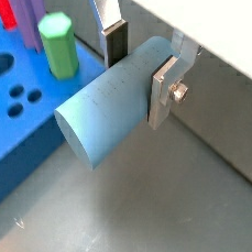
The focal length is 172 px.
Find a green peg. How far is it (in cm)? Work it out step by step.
Position in the image: (60, 43)
Opposite edges: (45, 48), (75, 42)
Size in pixels = √((75 − 45)² + (48 − 42)²) = 31 px
Real size ≈ 3.8 cm
Distance = focal length × real size / size in pixels = 172 × 3.8 / 31 = 21.1 cm
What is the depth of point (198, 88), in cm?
25.7
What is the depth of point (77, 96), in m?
0.110
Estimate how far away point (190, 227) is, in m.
0.207
